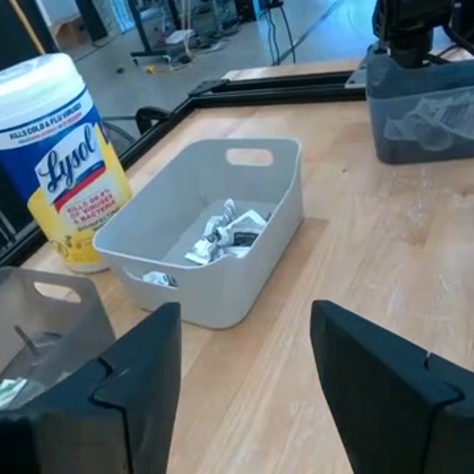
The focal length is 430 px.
How wide must the gripper open to fit around the grey bin at (145, 238)? Tell me briefly. -> The estimated width of the grey bin at (145, 238) is 0.216 m.
Say the depth of the grey bin at (145, 238). Tell me briefly. -> The estimated depth of the grey bin at (145, 238) from the camera is 0.438 m.
